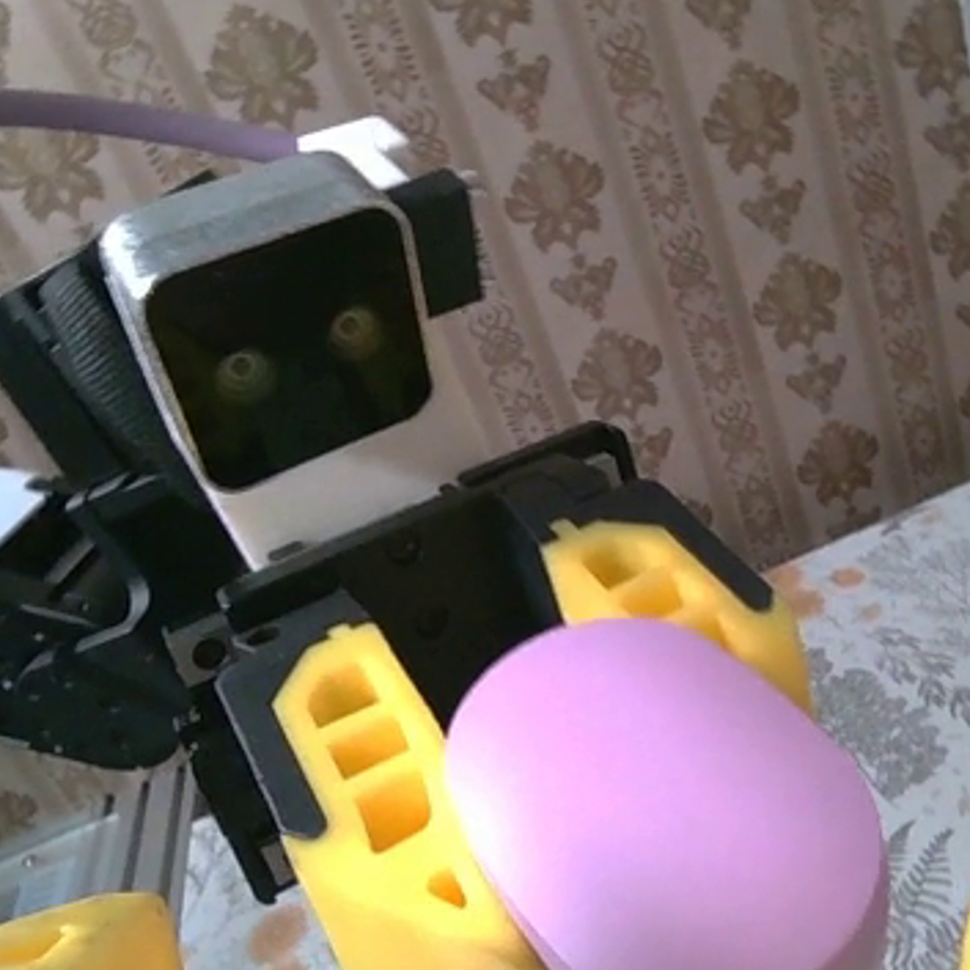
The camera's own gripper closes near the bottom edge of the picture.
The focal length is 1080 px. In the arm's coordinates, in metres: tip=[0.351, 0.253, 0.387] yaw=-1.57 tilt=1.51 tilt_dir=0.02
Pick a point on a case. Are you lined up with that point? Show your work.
Case: at (674, 833)
Where the gripper would land if lowered straight down: below the image
Gap right in the image ≈ 0.008 m
Gap up in the image ≈ 0.022 m
Image right, in the arm's axes = (cos(yaw), sin(yaw)) = (cos(-1.57), sin(-1.57)) = (0.001, -1.000)
Image up, in the arm's axes = (-sin(yaw), cos(yaw)) = (1.000, 0.001)
Move = gap right × image right + gap up × image up = 0.008 × (0.001, -1.000) + 0.022 × (1.000, 0.001) = (0.022, -0.008) m
Target = tip + move = (0.351, 0.253) + (0.022, -0.008) = (0.373, 0.245) m
Length of the move = √(0.022² + (-0.008)²) = 0.023 m
Lined up (within 0.02 m)? 0.023 ≥ 0.02, so no
